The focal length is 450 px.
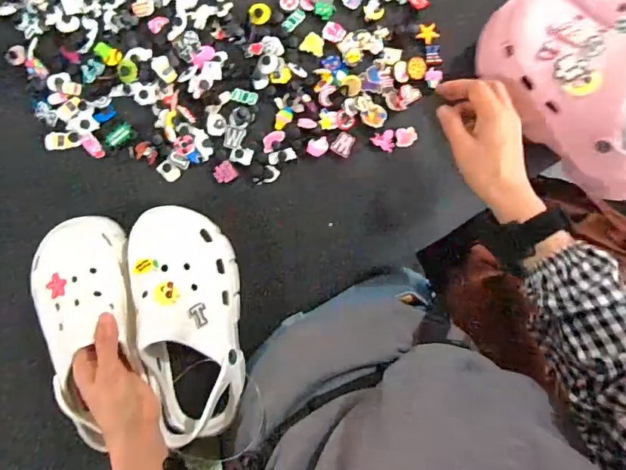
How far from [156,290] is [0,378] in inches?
18.01

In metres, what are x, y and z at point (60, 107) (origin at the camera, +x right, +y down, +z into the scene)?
(-0.300, -0.151, 0.496)

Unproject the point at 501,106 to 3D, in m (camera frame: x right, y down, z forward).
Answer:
(0.180, -0.125, 0.447)

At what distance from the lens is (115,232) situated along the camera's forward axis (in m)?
0.48

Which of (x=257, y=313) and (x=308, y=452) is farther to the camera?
(x=257, y=313)

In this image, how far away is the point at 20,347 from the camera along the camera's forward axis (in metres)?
0.71

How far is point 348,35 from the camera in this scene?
1.758ft

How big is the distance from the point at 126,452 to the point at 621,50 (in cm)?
60.2

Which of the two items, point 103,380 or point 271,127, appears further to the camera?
point 271,127

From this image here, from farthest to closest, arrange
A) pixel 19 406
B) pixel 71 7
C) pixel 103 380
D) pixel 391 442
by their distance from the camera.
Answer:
pixel 19 406
pixel 71 7
pixel 103 380
pixel 391 442

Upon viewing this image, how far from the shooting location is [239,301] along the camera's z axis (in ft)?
1.70

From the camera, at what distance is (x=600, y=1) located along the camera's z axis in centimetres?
48.4

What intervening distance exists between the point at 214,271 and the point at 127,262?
0.09 m

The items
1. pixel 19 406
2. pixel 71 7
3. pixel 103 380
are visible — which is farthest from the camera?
pixel 19 406

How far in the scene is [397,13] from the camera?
546 mm

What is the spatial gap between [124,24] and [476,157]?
16.78 inches

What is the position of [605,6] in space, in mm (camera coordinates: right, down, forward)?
(302, -239, 483)

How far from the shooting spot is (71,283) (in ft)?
1.45

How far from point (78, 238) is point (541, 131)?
513mm

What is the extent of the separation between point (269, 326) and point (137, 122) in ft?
0.95

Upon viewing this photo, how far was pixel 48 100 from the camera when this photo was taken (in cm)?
49.2

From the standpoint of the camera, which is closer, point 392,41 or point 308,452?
point 308,452

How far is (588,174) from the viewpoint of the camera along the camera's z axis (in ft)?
1.70
